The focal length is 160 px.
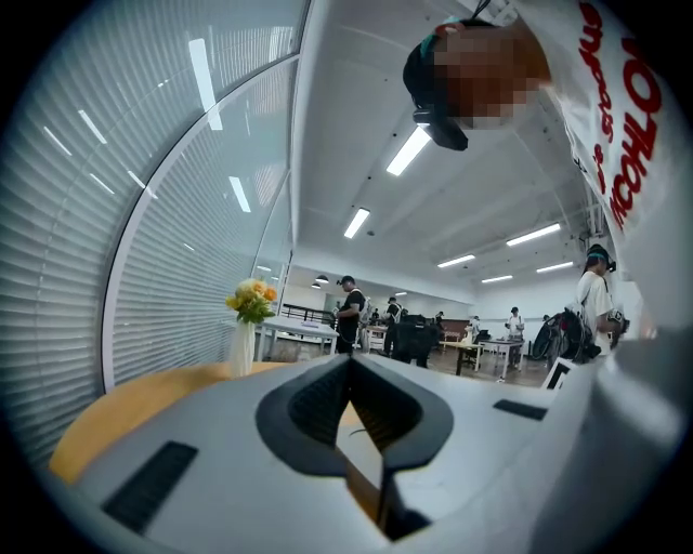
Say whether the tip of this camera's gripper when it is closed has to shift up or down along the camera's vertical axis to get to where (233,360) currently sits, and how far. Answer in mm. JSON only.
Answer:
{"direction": "down", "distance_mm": 192}

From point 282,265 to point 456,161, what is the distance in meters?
3.576

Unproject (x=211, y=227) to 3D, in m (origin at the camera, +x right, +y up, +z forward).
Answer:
(-0.580, 0.210, 0.564)

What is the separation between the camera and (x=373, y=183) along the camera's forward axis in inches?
121.72

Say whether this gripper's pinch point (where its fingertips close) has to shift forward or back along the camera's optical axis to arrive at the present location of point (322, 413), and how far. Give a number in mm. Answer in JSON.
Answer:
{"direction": "back", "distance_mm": 45}

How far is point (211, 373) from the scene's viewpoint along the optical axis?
410 millimetres

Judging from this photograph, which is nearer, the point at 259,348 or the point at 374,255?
the point at 259,348

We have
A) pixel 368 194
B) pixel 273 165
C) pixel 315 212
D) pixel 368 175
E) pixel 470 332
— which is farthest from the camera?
pixel 315 212

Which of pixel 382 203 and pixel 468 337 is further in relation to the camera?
pixel 382 203

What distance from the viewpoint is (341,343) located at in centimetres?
225.9

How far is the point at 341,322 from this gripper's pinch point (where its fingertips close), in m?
2.280

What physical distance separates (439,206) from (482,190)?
39.98 inches

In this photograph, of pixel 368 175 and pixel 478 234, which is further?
pixel 478 234

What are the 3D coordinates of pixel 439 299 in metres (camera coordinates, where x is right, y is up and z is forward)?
(3.541, -0.869, 5.848)

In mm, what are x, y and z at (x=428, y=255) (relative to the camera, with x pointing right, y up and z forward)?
(2973, 780, 5672)

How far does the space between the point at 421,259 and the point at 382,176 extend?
3.595 metres

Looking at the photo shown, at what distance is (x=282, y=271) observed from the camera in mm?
2883

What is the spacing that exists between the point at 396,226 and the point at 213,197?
4522mm

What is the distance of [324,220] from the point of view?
15.109ft

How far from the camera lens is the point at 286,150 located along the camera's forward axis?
4.013 feet

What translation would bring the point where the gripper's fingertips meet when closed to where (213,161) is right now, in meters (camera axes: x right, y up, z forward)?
(-0.506, 0.483, 0.320)

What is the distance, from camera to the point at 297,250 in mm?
4741

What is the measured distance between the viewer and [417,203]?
11.305ft

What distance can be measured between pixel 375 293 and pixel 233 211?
5.319 metres

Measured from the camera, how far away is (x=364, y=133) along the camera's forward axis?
205.9cm

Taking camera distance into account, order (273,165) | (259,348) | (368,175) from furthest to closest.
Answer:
(368,175) → (259,348) → (273,165)

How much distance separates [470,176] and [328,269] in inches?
164.78
